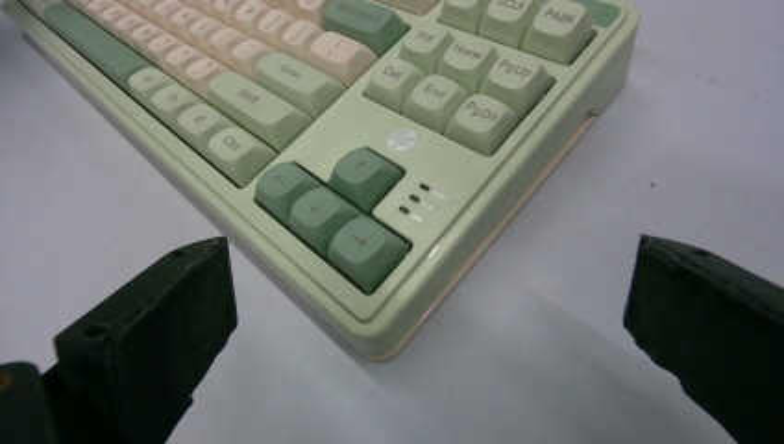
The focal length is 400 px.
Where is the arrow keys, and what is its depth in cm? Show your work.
Position in the image: (335, 208)
Edge pixels: (303, 237), (338, 196)
Size in the image = sqrt((338 - 303)**2 + (237 - 196)**2) = 54 px
Actual size ~ 1.6 cm
Depth = focal length * actual size / size in the image = 400 * 1.6 / 54 = 11.9 cm
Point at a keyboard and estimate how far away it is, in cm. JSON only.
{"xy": [481, 211], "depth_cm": 12.0}
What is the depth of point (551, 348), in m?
0.117
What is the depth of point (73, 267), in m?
0.165
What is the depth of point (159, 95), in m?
0.170
